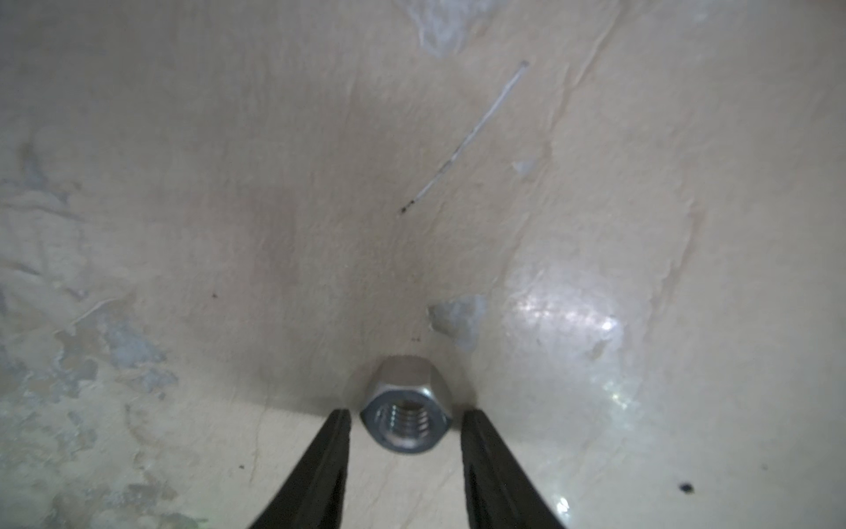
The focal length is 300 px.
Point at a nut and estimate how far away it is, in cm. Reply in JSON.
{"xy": [406, 415], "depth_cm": 8.9}
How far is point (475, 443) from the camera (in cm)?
8.2
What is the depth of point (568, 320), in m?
0.080
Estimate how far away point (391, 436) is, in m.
0.087
